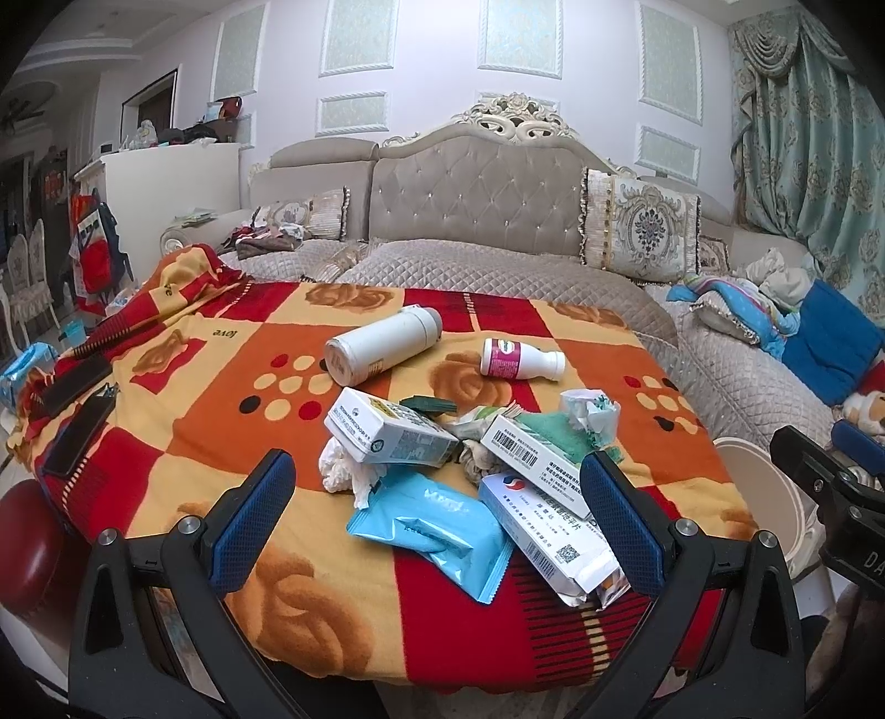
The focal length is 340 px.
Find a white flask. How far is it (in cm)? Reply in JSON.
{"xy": [360, 353], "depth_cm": 39.0}
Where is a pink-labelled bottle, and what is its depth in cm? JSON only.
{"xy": [505, 358], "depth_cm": 42.5}
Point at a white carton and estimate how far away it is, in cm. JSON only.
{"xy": [376, 430], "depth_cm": 21.7}
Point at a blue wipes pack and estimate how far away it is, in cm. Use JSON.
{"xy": [416, 512], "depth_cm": 23.8}
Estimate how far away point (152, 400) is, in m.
0.348
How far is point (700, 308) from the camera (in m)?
1.009
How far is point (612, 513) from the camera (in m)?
0.084
